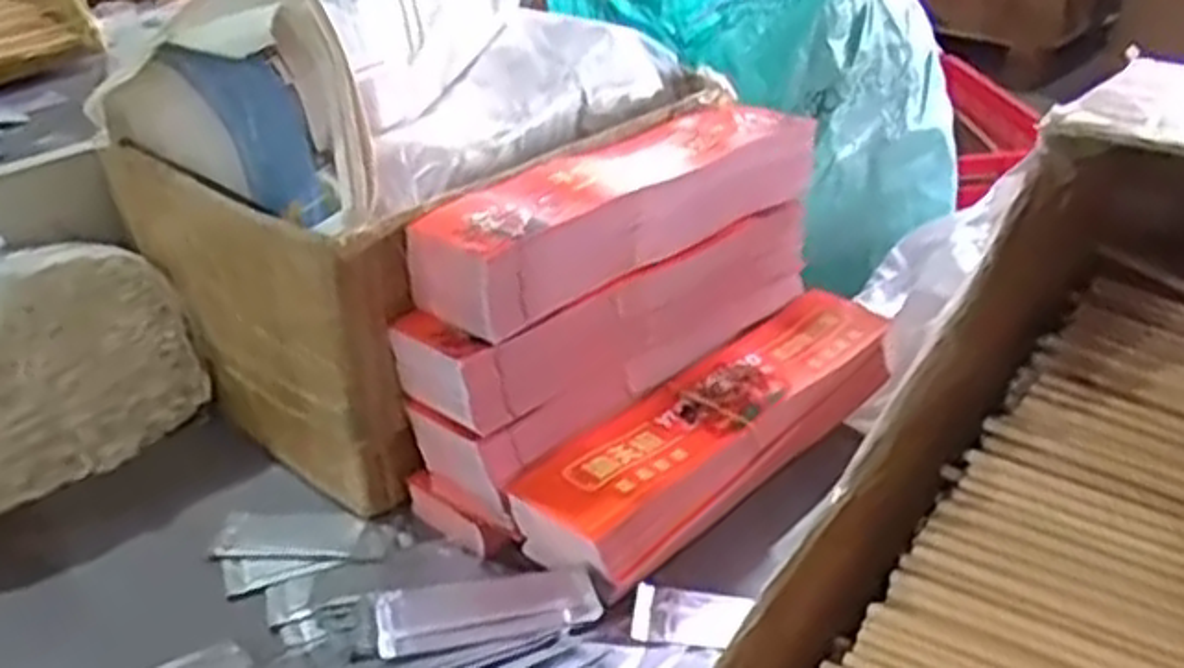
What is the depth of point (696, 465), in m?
0.747
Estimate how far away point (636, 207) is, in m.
0.736
